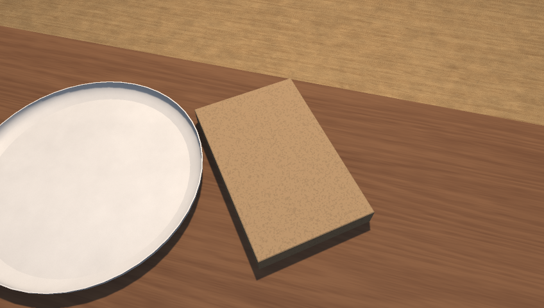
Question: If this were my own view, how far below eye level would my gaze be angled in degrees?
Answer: 58 deg

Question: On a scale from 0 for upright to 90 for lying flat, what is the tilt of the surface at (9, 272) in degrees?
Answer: 68 deg

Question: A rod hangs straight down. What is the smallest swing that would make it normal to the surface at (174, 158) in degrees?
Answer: 0 deg

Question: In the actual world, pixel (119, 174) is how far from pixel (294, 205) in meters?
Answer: 0.20 m

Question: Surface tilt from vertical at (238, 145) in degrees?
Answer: 90 deg

